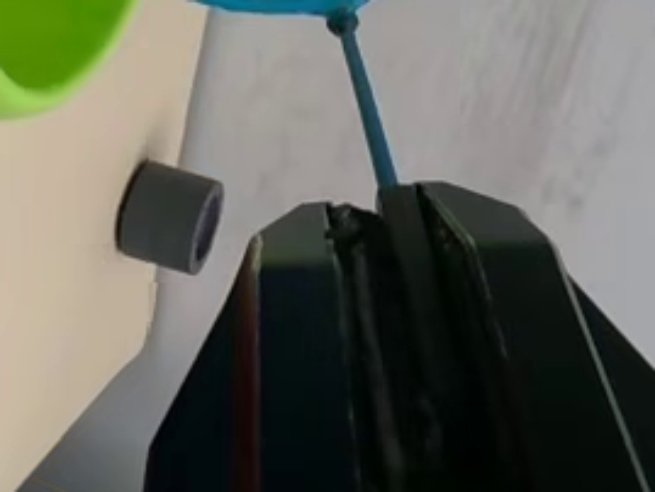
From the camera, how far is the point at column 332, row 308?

70 millimeters.

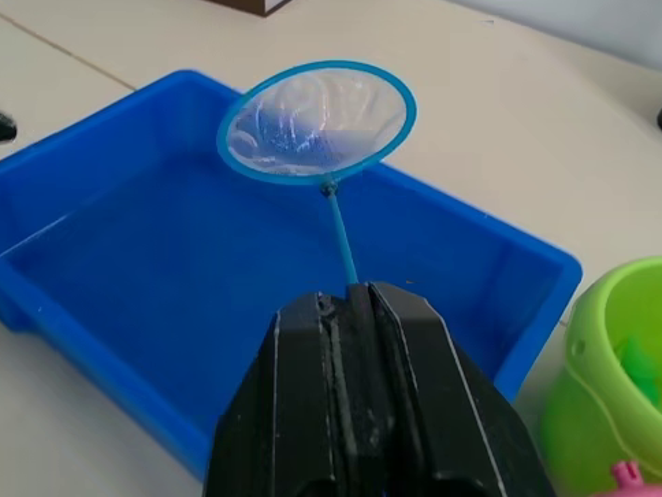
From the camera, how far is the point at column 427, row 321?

74 millimeters.

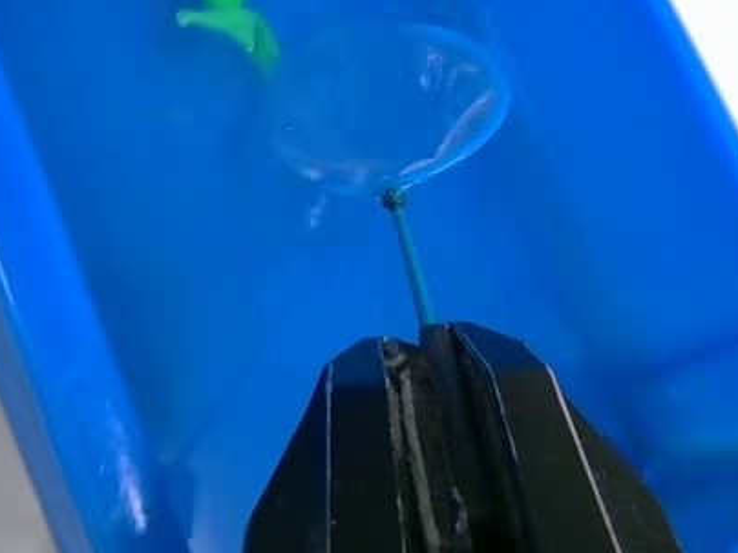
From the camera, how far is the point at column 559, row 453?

64 millimeters.

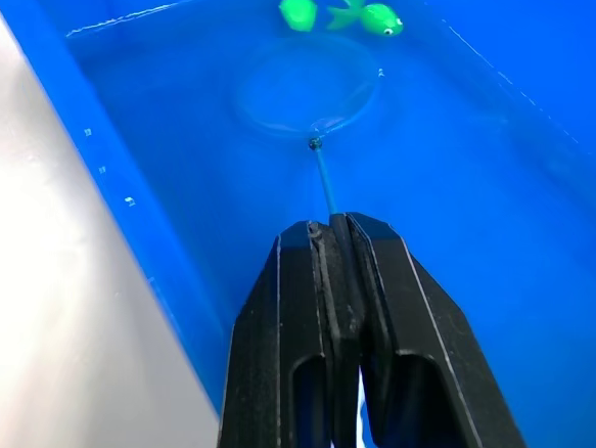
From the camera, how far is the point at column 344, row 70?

189 millimeters.

